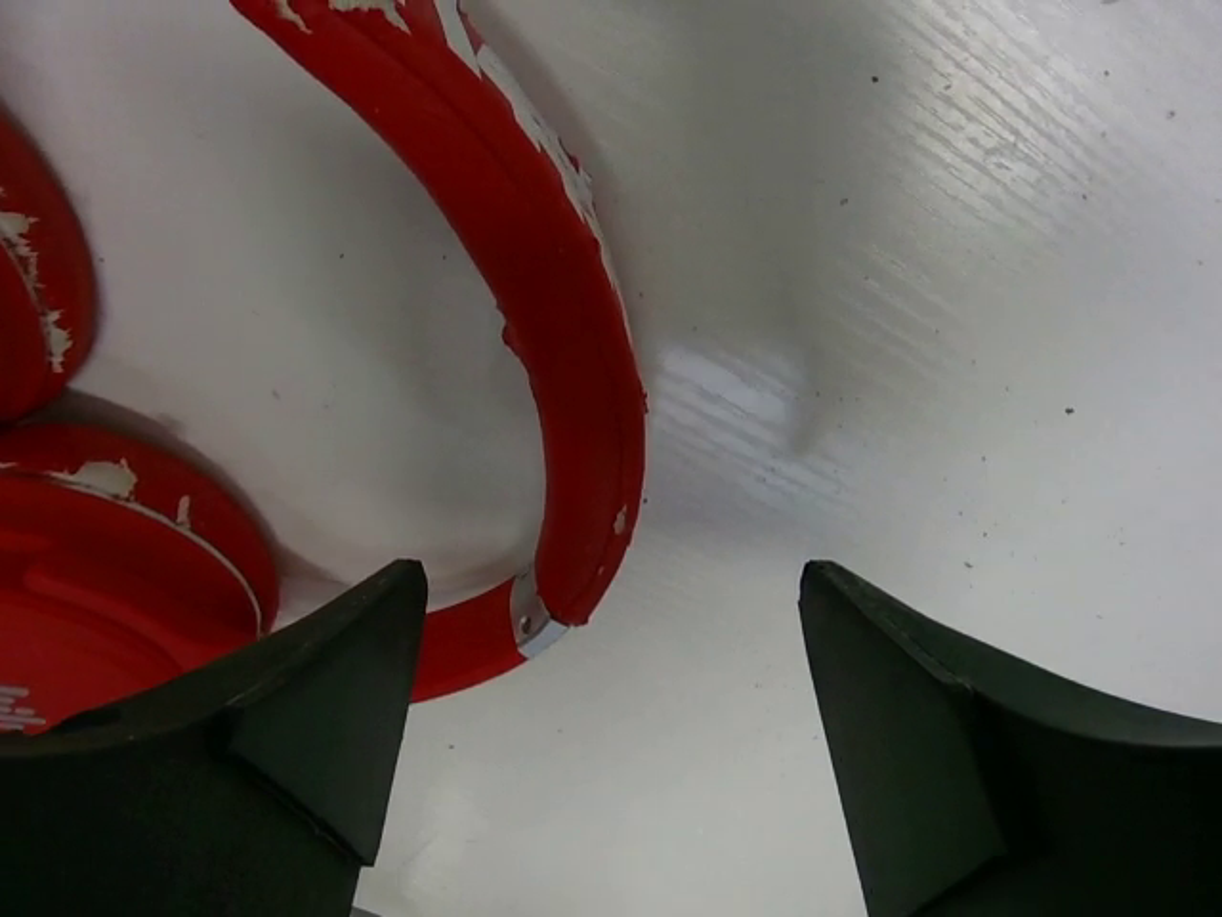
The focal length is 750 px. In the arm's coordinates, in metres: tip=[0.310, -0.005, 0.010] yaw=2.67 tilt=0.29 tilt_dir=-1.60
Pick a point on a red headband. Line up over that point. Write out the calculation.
Red headband: at (554, 325)
Where the gripper would land: (613, 563)
Offset right in the picture ~ -0.010 m
Offset up in the picture ~ 0.052 m
Picture right, in the arm's axes = (cos(yaw), sin(yaw)) = (cos(2.67), sin(2.67)) = (-0.891, 0.454)
Picture up, in the arm's axes = (-sin(yaw), cos(yaw)) = (-0.454, -0.891)
Move = offset right * picture right + offset up * picture up = -0.010 * (-0.891, 0.454) + 0.052 * (-0.454, -0.891) = (-0.015, -0.051) m
New position = tip + move = (0.310, -0.005) + (-0.015, -0.051) = (0.295, -0.056) m
Length of the move = sqrt((-0.015)**2 + (-0.051)**2) = 0.053 m
Lined up before moving (within 0.02 m)? 0.053 >= 0.02, so no
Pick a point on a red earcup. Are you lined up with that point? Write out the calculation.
Red earcup: at (115, 574)
Where the gripper would land: (613, 563)
Offset right in the picture ~ -0.103 m
Offset up in the picture ~ -0.003 m
Picture right, in the arm's axes = (cos(yaw), sin(yaw)) = (cos(2.67), sin(2.67)) = (-0.891, 0.454)
Picture up, in the arm's axes = (-sin(yaw), cos(yaw)) = (-0.454, -0.891)
Move = offset right * picture right + offset up * picture up = -0.103 * (-0.891, 0.454) + (-0.003) * (-0.454, -0.891) = (0.093, -0.044) m
New position = tip + move = (0.310, -0.005) + (0.093, -0.044) = (0.403, -0.049) m
Length of the move = sqrt(0.093**2 + (-0.044)**2) = 0.103 m
Lined up (within 0.02 m)? 0.103 >= 0.02, so no
